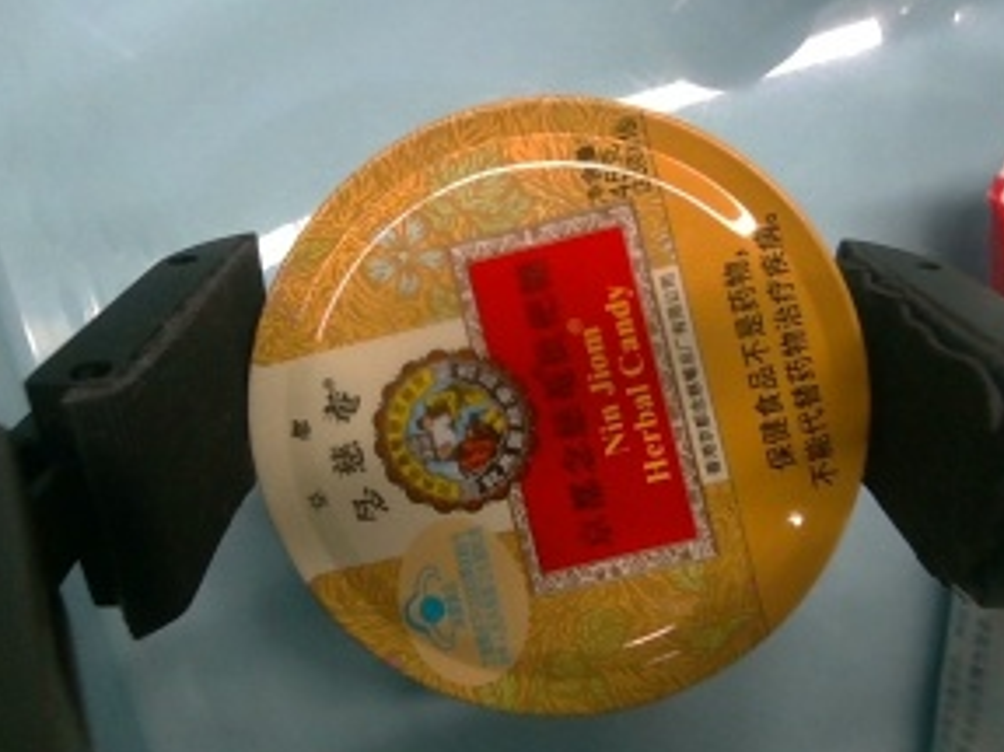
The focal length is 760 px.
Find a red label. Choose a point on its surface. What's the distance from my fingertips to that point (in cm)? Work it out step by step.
Where the fingertips would meet: at (526, 323), depth: about 10.8 cm
Red label: at (561, 316), depth: about 7.4 cm
Forward = object depth - fingertip depth = 7.4 - 10.8 = -3.4 cm
Right of the fingertips: about 0.2 cm
Down from the fingertips: about 0.1 cm
Straight-line distance = sqrt(forward^2 + right^2 + down^2) = sqrt((-3.4)^2 + 0.2^2 + 0.1^2) = 3.4 cm
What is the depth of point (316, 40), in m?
0.110
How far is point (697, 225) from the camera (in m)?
0.074
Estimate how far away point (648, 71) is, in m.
0.110
